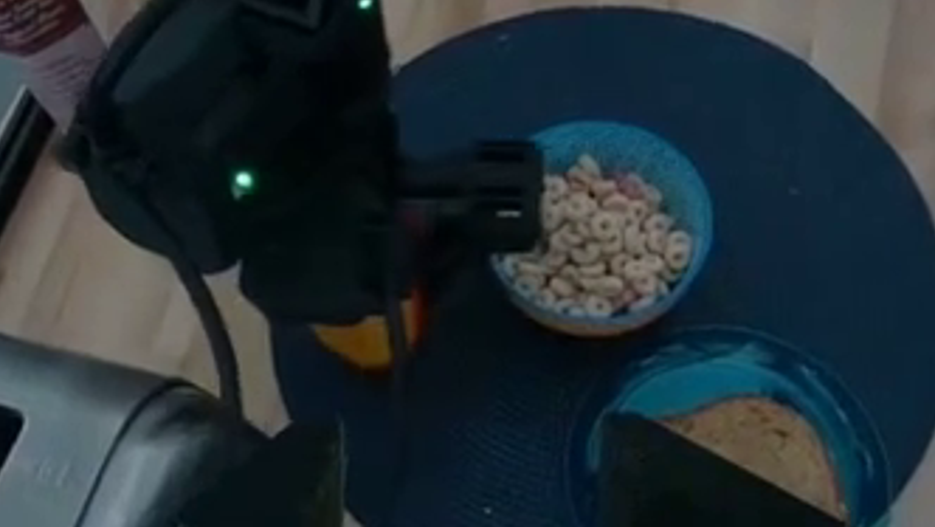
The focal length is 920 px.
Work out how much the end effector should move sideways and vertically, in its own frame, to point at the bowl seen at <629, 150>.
112 millimetres to the right, 37 millimetres down
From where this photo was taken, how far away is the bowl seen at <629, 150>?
505 millimetres
